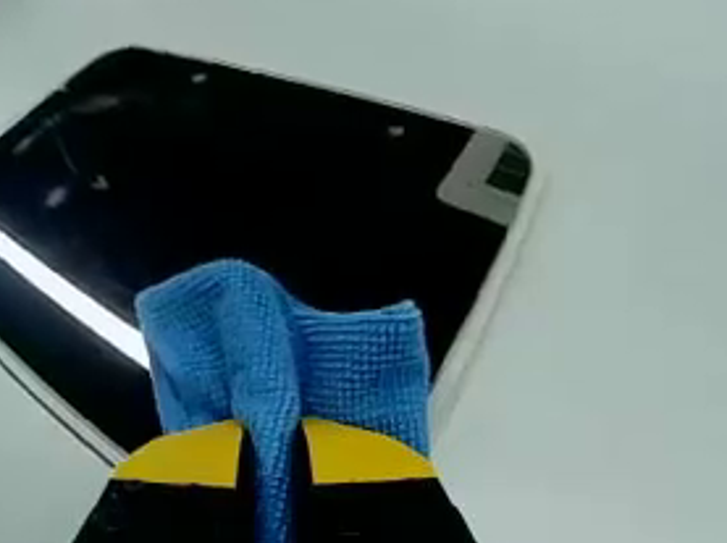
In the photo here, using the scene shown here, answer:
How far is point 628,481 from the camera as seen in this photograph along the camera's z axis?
0.407 feet

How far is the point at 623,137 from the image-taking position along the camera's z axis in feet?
0.652

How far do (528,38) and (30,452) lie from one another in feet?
0.881

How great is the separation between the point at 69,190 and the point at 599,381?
199mm

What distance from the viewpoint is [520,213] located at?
17.2cm

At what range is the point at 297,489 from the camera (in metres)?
0.094

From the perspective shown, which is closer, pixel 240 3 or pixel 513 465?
pixel 513 465

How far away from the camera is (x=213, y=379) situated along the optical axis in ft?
0.411

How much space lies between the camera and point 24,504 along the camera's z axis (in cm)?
12.4

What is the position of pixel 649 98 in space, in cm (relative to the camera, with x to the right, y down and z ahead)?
(13.0, -6.8, 21.3)

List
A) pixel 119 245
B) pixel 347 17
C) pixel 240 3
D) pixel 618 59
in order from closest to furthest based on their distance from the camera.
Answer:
pixel 119 245
pixel 618 59
pixel 347 17
pixel 240 3

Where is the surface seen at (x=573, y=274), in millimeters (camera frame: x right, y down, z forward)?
(65, 3, 164)

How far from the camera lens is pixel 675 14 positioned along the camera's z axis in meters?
0.259

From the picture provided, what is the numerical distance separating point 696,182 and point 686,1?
6.71 inches

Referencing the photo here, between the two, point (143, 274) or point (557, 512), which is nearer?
point (557, 512)

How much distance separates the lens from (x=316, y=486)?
0.084 metres

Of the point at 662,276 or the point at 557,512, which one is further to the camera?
the point at 662,276

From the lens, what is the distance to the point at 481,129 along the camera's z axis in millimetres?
198

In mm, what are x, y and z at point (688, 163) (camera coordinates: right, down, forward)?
(130, -35, 188)

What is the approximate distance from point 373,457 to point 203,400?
50 mm

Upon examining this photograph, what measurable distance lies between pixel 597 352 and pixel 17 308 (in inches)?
7.17

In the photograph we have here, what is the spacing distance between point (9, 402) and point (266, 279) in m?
0.094

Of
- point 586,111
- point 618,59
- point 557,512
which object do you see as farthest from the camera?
point 618,59
